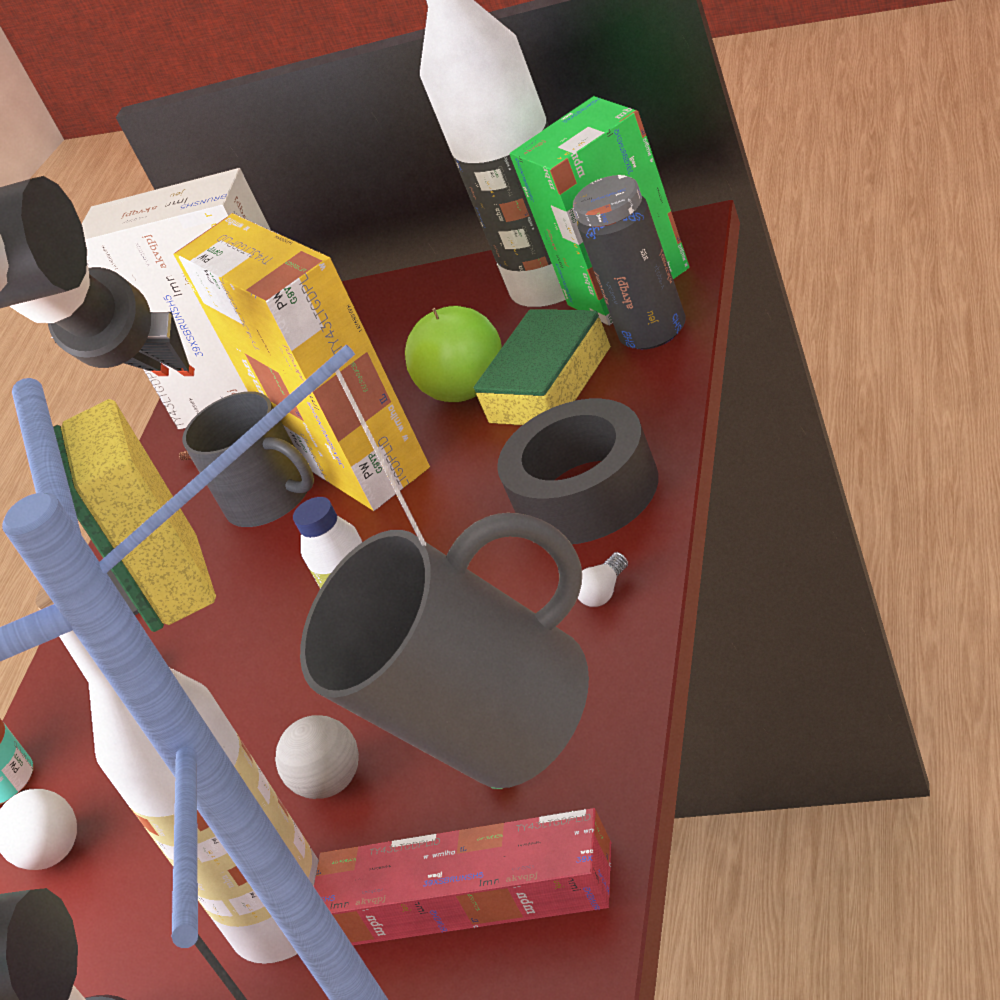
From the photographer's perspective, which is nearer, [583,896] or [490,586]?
[490,586]

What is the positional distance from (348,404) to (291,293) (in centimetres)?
11.1

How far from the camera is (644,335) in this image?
1.46 metres

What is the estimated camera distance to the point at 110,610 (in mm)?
666

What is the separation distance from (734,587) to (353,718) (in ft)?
2.79

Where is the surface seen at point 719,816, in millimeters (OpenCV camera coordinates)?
(290, 418, 2295)

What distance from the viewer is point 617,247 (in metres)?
1.41

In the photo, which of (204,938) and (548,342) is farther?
(548,342)

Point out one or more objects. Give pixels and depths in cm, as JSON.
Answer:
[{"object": "mug", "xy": [258, 470], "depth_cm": 144.5}, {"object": "jar", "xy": [629, 262], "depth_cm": 141.5}]

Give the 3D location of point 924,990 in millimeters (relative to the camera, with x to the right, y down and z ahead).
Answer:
(489, 565, 2003)

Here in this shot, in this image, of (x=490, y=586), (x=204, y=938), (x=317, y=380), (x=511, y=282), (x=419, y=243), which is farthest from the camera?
(x=419, y=243)

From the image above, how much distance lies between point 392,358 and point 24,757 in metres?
0.51

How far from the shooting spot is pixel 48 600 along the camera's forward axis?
0.95m

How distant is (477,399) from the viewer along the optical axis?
1507 mm

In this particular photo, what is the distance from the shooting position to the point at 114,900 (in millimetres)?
1198

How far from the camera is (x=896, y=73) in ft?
11.80

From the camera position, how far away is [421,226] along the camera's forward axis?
174.8 cm

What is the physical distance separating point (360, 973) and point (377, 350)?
2.913 ft
